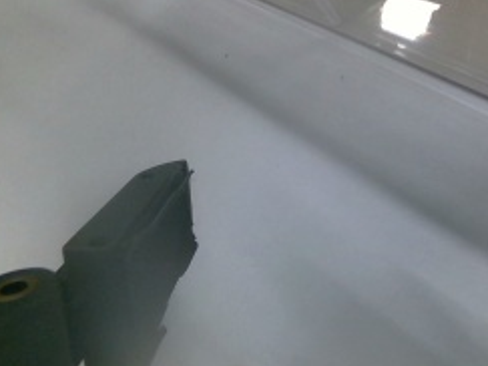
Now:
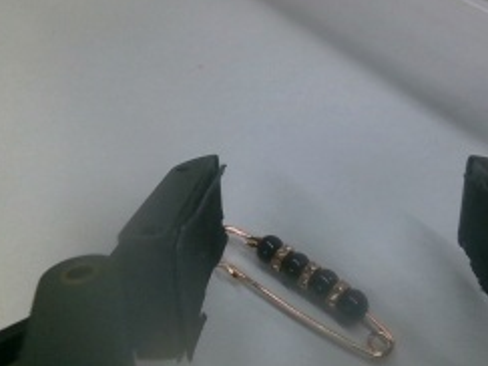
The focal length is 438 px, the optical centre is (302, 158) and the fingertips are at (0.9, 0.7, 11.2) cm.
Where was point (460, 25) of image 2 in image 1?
[447, 120]
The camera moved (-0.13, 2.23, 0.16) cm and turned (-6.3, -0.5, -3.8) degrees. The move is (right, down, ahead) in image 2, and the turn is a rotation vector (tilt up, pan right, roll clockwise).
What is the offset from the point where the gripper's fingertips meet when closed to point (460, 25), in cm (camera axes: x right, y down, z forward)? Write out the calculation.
Same point in image 1: (447, 120)
Lens distortion: small
With the camera's turn undone = (447, 120) rotated by (6.3, 0.5, 3.8) degrees = (457, 81)
Disparity in y = 81 - 25 = 56 px
Pixels from centre = 81 - 158 = -77 px
Depth = (focal length × move down - pixels from centre × move ahead) / disparity = (438 × 2.23 - (-77) × 0.16) / 56 = (976.74 - (-12.32)) / 56 = 989.06 / 56 = 17.7 cm
Right of the camera = (x - centre x) × depth / focal length = (460 - 302) × 17.7 / 438 = 6.4 cm
Down from the camera = (y - centre y) × depth / focal length = (25 - 158) × 17.7 / 438 = -5.4 cm
Offset = (right, down, depth) - fingertips = (6.4, -5.4, 17.7) - (0.9, 0.7, 11.2) = (5.5, -6.1, 6.5) cm
Between the fingers? no
